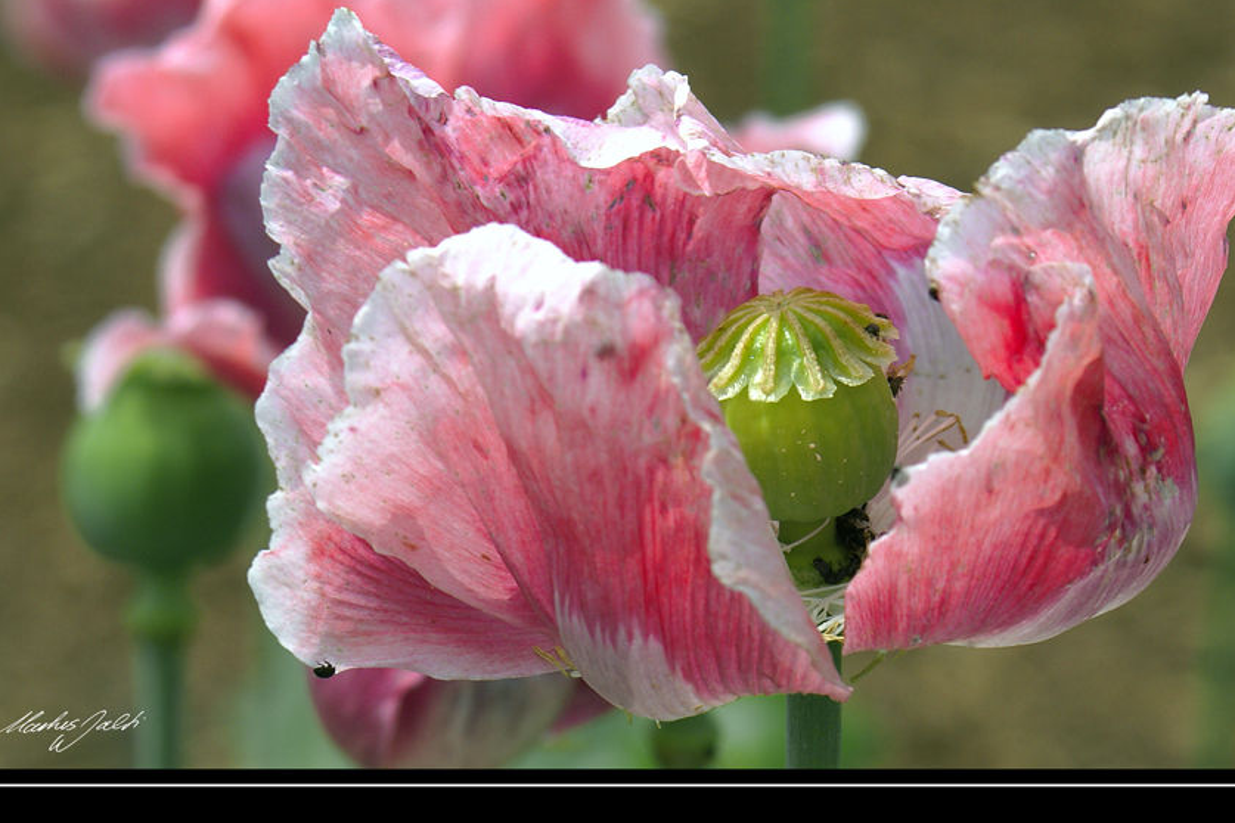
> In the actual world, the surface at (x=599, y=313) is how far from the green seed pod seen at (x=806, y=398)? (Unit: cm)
About 3.0 cm
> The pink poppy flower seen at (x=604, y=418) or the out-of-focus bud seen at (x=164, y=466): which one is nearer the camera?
The pink poppy flower
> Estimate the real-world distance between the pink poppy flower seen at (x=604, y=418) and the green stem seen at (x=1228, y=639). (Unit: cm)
About 29.9 cm
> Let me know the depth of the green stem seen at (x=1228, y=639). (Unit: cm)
About 51.3 cm
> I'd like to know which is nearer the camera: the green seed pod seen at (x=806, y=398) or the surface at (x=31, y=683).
The green seed pod seen at (x=806, y=398)
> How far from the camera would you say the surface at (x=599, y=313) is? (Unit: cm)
About 24.6 cm
